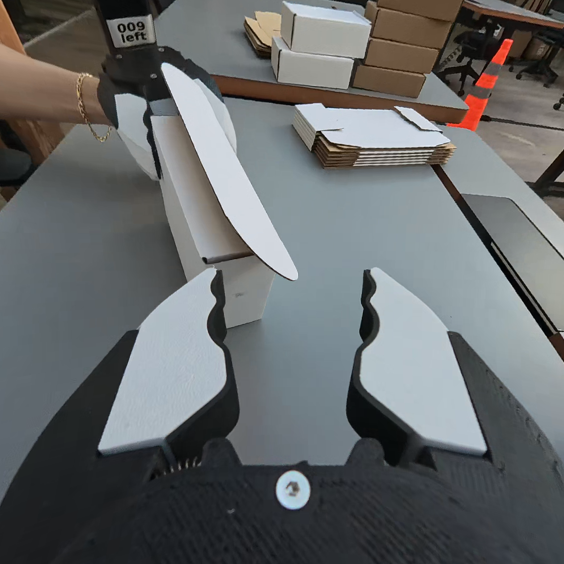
Need to know if point [546, 185] is further from the camera than point [104, 460].
=> Yes
How far back from the lens is point [447, 252], in inches? Tell me briefly.
=> The depth is 14.5 inches.
Kindly provide the distance between point [546, 185] and point [401, 19]. Use inches. Tell me briefly.
=> They're about 83.1 inches apart.
Tell me how far it is between point [271, 90] and point [185, 268]. Use inches. Tell me briefly.
=> Straight line: 20.5 inches.
